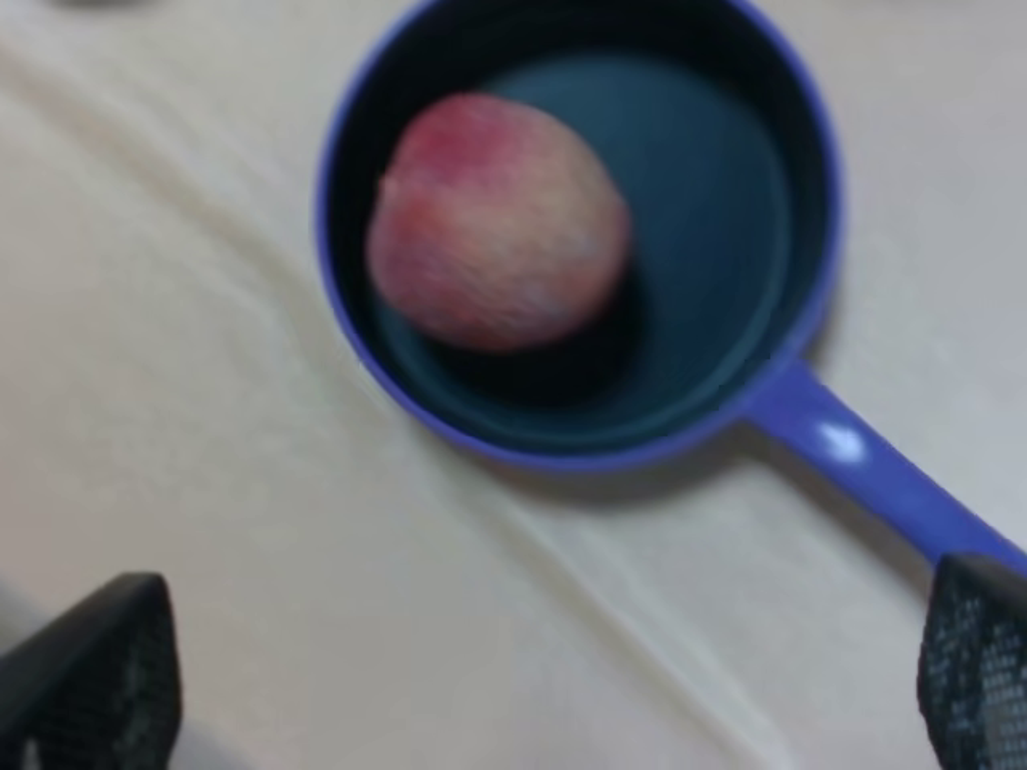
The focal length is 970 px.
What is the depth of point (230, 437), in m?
0.31
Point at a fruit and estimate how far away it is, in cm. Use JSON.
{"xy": [495, 218], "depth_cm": 24.2}
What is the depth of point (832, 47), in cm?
30.4
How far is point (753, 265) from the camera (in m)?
0.30
